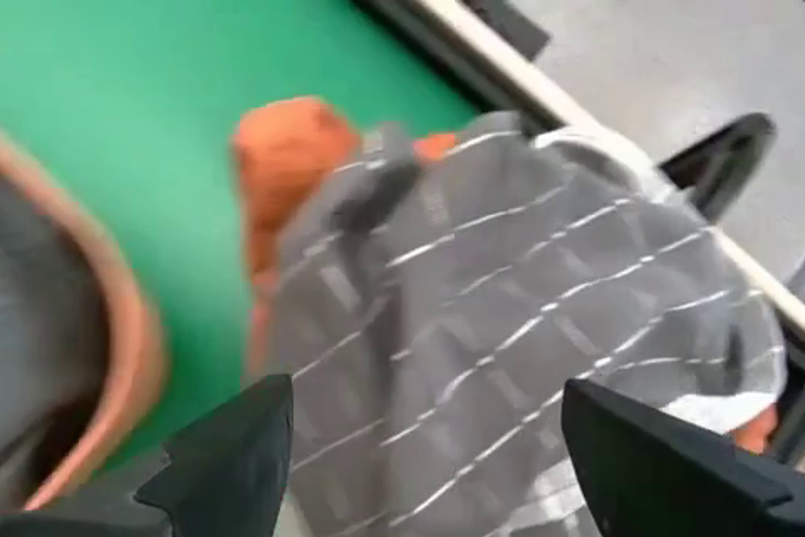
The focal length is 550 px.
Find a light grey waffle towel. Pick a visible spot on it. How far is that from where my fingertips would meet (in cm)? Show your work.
Where the fingertips would meet: pixel (434, 398), depth ≈ 10.9 cm
Light grey waffle towel: pixel (492, 277), depth ≈ 21.5 cm
Forward = object depth - fingertip depth = 21.5 - 10.9 = 10.6 cm
Right of the fingertips ≈ 3.3 cm
Down from the fingertips ≈ -3.0 cm
Straight-line distance = √(forward² + right² + down²) = √(10.6² + 3.3² + (-3.0)²) = 11.5 cm
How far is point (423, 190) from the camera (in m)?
0.206
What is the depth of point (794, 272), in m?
1.319
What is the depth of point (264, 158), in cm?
22.3
